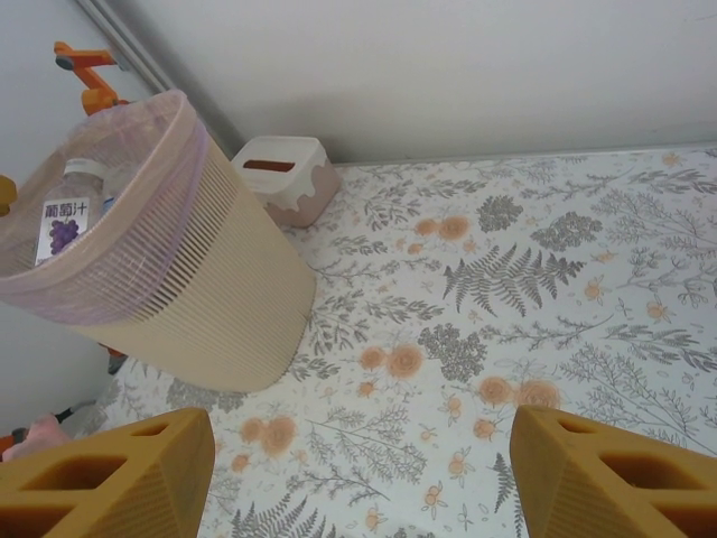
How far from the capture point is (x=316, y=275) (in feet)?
2.134

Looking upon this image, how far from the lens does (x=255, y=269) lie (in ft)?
1.618

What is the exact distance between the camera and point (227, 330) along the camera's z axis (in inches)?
18.53

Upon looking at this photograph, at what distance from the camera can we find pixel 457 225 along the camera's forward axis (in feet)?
1.923

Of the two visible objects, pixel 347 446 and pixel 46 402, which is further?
pixel 46 402

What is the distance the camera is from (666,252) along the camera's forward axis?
0.442m

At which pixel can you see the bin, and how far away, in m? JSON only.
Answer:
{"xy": [191, 291], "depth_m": 0.421}

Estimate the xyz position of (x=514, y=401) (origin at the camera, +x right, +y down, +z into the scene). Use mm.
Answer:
(149, 128, 422)

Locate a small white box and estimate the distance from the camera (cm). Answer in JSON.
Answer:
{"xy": [282, 174], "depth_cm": 69.4}

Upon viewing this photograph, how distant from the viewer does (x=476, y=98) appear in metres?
0.621

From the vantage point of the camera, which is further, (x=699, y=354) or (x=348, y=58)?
(x=348, y=58)

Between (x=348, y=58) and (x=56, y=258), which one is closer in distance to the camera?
(x=56, y=258)

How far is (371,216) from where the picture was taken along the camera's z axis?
67.3 centimetres

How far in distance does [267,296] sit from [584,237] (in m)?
0.365

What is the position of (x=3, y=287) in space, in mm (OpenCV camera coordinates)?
(-298, 16, 366)

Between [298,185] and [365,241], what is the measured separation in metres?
0.139

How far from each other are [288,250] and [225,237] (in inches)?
4.96

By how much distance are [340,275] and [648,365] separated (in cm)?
38.0

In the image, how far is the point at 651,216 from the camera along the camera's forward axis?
47.1 cm
